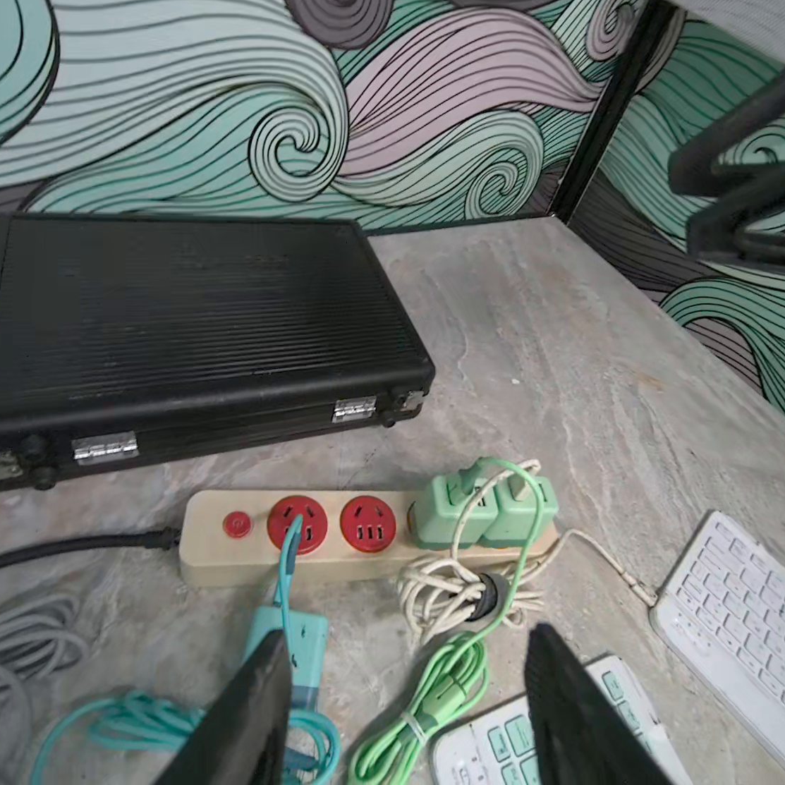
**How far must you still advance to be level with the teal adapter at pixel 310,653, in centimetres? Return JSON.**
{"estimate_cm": 9.8}

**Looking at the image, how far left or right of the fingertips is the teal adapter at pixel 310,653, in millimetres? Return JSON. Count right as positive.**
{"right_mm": -52}

